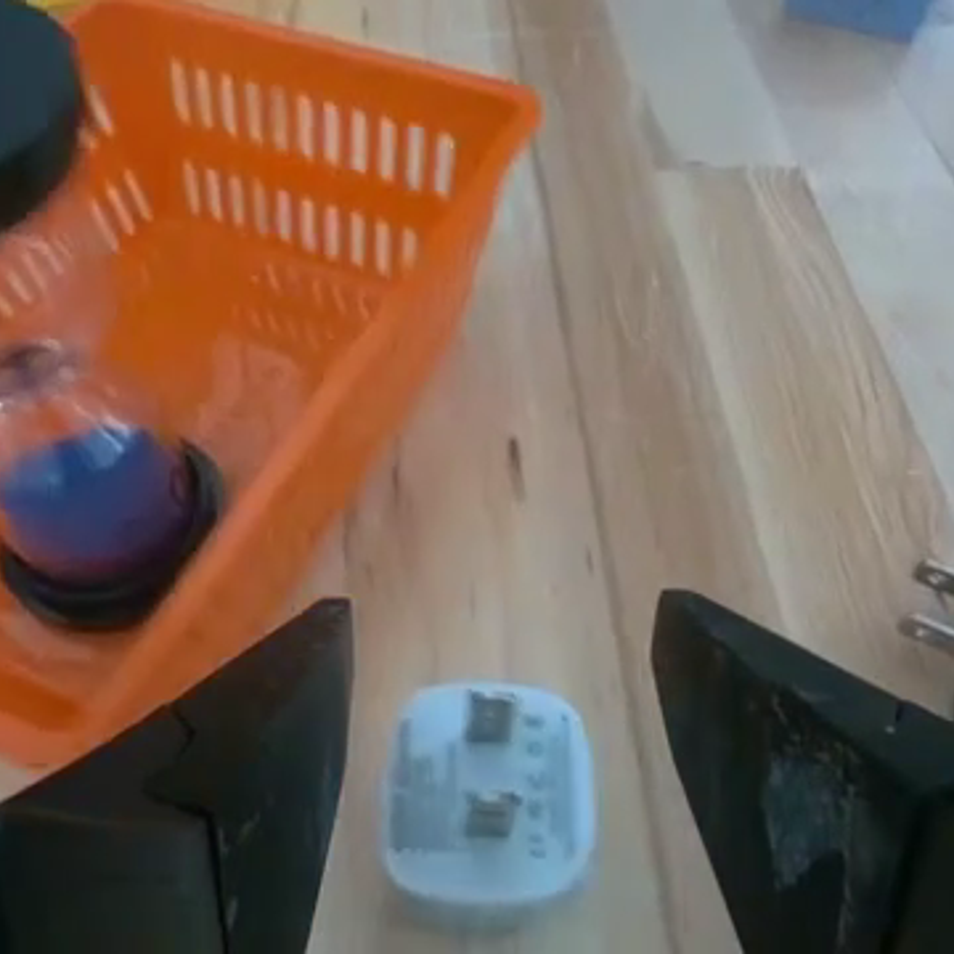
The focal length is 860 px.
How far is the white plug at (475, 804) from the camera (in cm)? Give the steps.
True span ≈ 2.9 cm
Endpoints: (383, 798), (595, 813)
Span in pixels = √((595 − 383)² + (813 − 798)²) = 213 px
Distance from the camera = focal length × true span / span in pixels = 860 × 2.9 / 213 = 11.7 cm
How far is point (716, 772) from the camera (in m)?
0.089
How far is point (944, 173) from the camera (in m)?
0.251
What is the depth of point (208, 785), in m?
0.060
